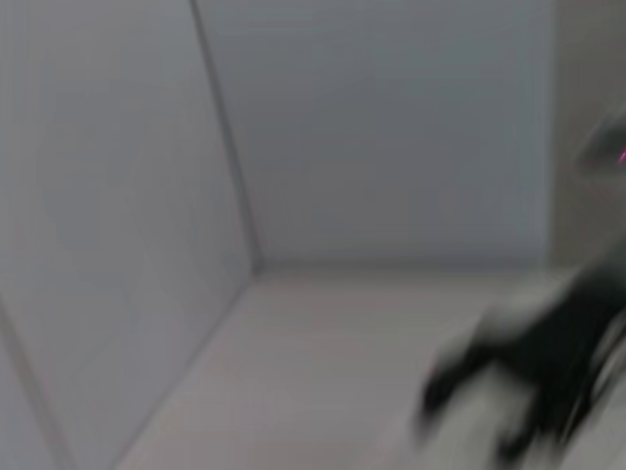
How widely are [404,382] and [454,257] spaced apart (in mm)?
211

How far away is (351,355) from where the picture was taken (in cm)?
71.3

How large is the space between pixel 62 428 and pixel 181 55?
0.41 meters

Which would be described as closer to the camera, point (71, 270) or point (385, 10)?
point (71, 270)

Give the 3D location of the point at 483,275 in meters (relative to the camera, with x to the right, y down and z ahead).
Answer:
(0.223, 0.053, 0.801)

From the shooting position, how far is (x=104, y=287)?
0.58m

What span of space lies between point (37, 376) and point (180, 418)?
195mm

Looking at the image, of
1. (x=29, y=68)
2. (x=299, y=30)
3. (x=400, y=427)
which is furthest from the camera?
(x=299, y=30)

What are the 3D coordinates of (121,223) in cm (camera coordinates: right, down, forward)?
(-19.0, -1.1, 60.2)

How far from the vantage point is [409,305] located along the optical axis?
78.6 centimetres

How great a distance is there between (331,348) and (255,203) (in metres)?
0.23

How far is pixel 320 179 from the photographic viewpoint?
2.613ft

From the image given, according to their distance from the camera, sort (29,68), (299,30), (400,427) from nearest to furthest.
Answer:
(29,68) → (400,427) → (299,30)

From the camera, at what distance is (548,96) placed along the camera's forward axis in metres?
0.68

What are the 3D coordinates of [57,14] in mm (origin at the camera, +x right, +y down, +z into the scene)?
(-220, -190, 525)

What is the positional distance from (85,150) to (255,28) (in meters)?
0.28

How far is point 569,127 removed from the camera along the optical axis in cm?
137.4

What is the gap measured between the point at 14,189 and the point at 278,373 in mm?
358

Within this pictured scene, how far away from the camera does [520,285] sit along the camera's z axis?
2.577 ft

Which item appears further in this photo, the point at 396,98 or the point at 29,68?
the point at 396,98

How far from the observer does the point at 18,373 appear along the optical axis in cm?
49.4

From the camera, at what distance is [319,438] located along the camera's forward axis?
23.93 inches
